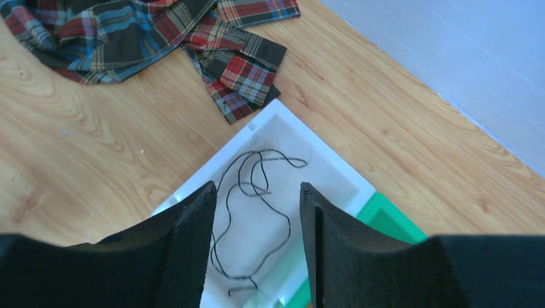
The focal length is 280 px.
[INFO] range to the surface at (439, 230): 12.5in
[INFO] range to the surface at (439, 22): 11.8in
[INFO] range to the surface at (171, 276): 3.1in
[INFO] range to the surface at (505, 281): 1.2in
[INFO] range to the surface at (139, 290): 2.4in
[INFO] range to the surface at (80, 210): 10.8in
